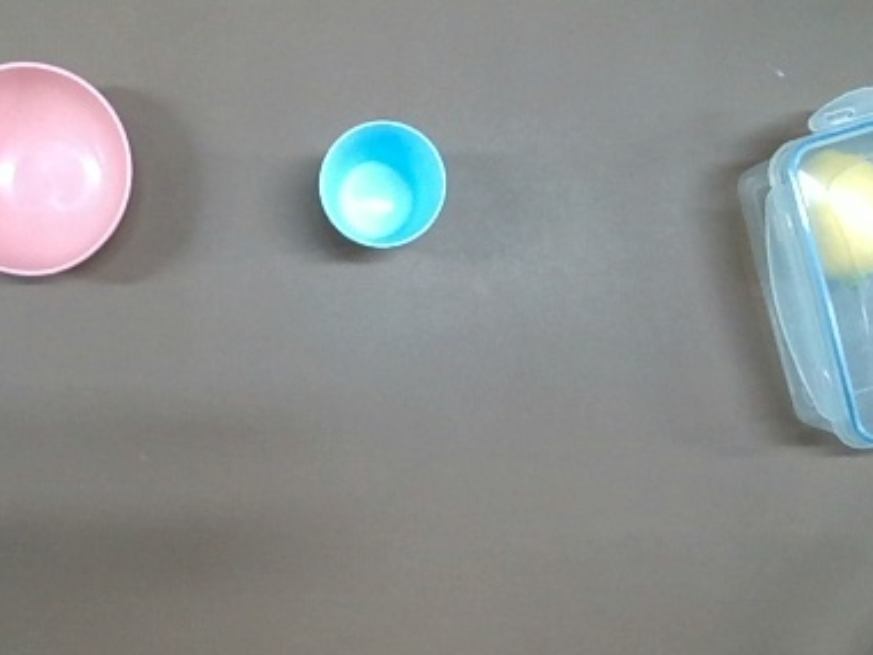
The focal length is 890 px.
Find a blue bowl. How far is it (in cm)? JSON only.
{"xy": [382, 175], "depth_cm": 60.0}
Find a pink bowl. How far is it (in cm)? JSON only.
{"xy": [26, 157], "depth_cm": 60.2}
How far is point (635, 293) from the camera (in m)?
0.619
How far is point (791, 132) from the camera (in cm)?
61.1
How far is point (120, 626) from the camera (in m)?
0.639
